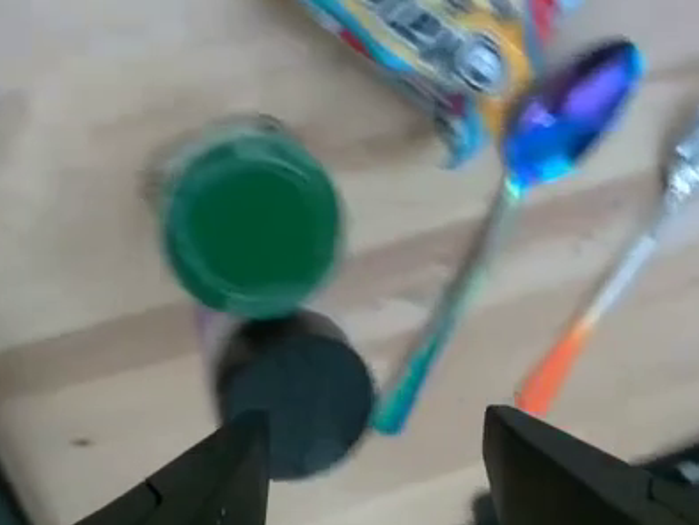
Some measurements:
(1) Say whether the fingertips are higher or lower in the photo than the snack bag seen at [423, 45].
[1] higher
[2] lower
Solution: [2]
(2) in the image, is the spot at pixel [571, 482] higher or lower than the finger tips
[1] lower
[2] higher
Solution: [1]
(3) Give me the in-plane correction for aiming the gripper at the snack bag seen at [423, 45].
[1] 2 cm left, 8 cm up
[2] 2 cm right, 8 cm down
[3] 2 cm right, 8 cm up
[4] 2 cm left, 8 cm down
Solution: [3]
